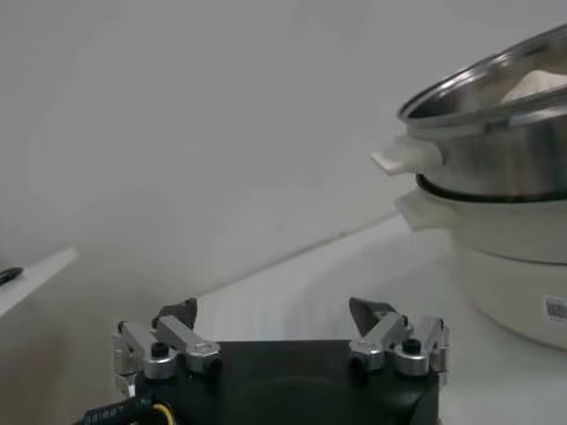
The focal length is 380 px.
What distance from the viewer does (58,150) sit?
64.9 cm

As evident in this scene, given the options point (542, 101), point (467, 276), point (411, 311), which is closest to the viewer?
point (542, 101)

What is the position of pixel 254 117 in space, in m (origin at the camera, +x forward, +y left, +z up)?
(0.662, 0.051, 0.165)

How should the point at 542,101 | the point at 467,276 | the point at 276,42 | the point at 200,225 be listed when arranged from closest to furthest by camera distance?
1. the point at 542,101
2. the point at 467,276
3. the point at 276,42
4. the point at 200,225

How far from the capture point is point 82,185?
672 millimetres

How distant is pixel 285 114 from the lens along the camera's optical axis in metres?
0.665

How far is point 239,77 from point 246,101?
0.039 metres

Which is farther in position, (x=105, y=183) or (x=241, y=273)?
(x=241, y=273)

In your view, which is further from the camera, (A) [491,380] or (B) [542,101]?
(A) [491,380]

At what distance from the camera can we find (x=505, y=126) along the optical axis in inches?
10.50

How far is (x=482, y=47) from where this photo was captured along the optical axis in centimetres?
65.3

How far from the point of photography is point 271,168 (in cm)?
69.2

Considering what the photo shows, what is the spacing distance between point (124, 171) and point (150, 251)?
0.162 meters

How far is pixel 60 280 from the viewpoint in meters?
0.729

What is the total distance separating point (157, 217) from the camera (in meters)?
0.705

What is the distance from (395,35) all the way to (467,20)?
11.4cm

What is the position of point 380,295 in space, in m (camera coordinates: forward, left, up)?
(0.514, -0.127, -0.109)

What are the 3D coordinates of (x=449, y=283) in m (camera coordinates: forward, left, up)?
(0.477, -0.200, -0.086)

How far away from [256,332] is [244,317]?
0.064m

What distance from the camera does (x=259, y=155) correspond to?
0.683m

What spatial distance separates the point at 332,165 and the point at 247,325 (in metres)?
0.316

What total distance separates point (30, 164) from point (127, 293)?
30.6 cm

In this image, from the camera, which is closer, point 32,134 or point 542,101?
point 542,101
